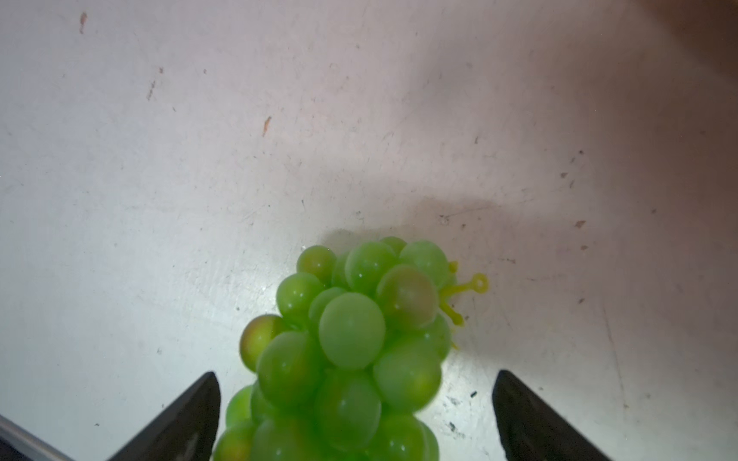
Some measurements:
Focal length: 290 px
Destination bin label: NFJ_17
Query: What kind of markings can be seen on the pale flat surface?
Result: Small dark and brownish scuffs and specks
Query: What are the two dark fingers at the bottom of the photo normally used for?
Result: They are normally used for gripping and picking up objects.
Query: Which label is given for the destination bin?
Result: The destination bin's label is NFJ_17.
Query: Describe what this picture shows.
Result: A bunch of shiny green grapes with a yellow stem piece rests on a scuffed pale surface, with two dark gripper fingers at the bottom of the view.
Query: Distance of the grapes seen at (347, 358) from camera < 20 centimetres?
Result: yes
